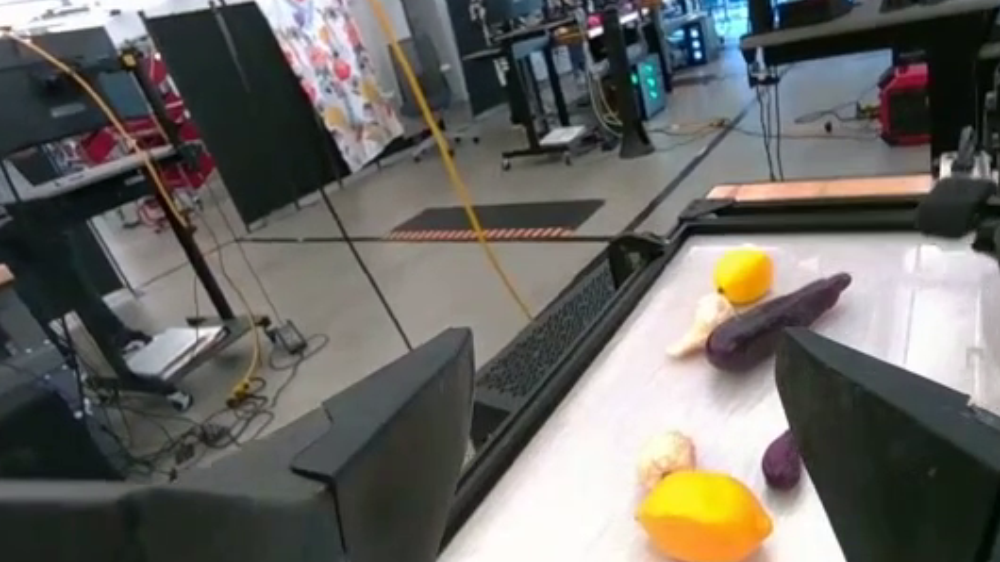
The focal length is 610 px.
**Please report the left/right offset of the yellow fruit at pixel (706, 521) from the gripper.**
Looks like 6.1 centimetres right.

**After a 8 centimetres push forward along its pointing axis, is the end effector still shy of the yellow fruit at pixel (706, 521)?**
yep

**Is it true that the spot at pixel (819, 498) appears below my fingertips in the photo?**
Yep.

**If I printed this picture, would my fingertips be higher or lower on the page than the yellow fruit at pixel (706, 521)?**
In the picture, the fingertips appear higher than the yellow fruit at pixel (706, 521).

